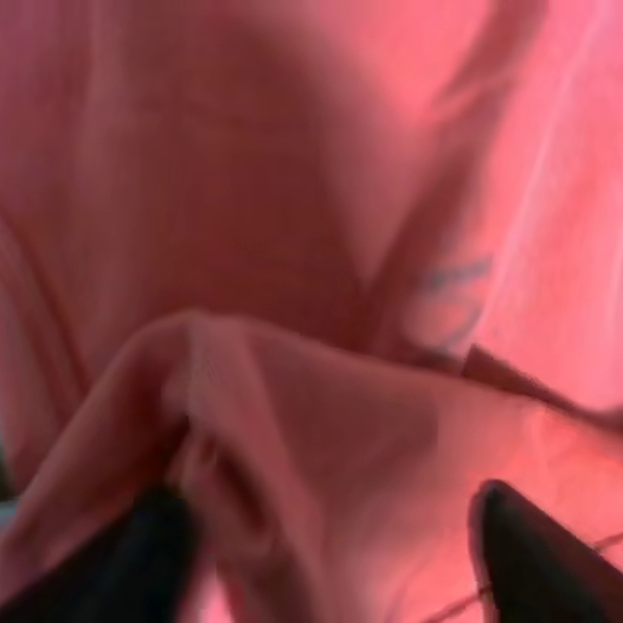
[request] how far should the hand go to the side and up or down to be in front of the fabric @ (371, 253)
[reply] right by 1.1 centimeters / up by 2.4 centimeters
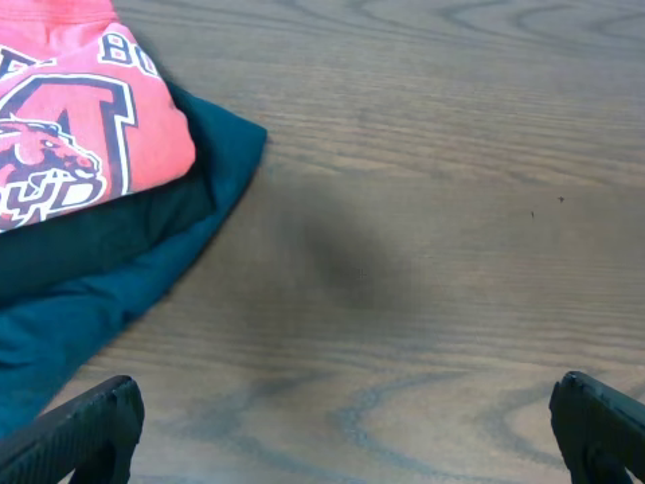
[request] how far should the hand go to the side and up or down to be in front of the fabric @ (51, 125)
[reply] left by 16.2 centimeters / up by 2.6 centimeters
